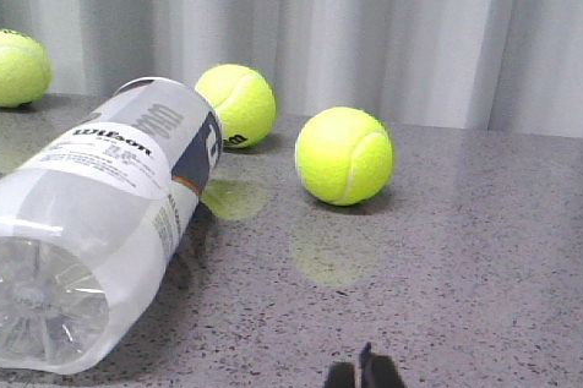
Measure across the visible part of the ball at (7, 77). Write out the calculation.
True size ≈ 6.5 cm
Edge pixels: (7, 29), (7, 107)
Size in the image = 107 - 29 = 78 px
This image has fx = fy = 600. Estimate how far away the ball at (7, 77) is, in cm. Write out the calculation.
Depth = focal length · true size / size in the image = 600 · 6.5 / 78 = 50.0 cm
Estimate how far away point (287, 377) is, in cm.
24.7
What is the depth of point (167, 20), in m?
0.615
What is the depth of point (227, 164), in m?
0.470
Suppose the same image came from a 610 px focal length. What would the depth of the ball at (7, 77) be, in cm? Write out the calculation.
Depth = focal length · true size / size in the image = 610 · 6.5 / 78 = 50.8 cm
